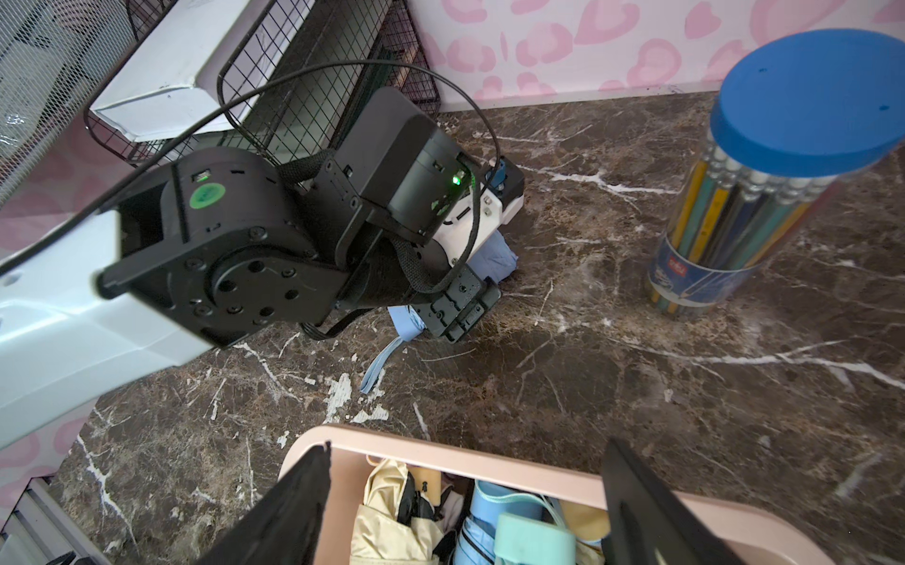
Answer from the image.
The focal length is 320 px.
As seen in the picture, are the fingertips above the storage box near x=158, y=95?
No.
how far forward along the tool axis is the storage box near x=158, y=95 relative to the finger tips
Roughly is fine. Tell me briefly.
About 10 in along the axis.
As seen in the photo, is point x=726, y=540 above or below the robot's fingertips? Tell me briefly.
In the photo, point x=726, y=540 is below the robot's fingertips.
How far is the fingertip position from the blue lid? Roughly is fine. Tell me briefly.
The blue lid is 8 in away.
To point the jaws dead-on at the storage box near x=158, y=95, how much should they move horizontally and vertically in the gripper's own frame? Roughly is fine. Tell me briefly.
The gripper should go 10 in left and 4 in up.
